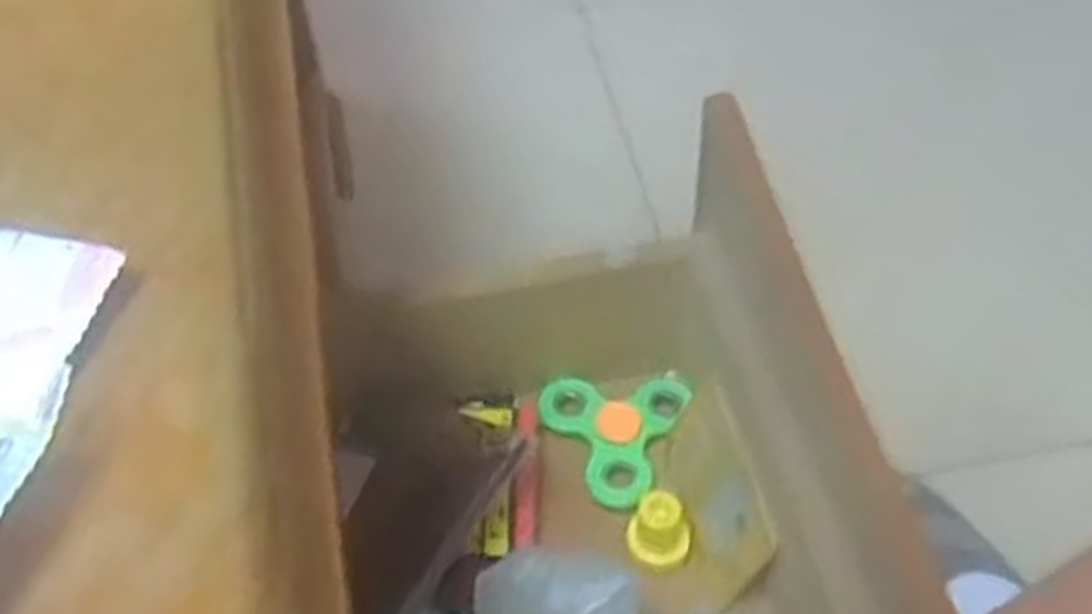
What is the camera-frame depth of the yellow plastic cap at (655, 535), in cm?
52.3
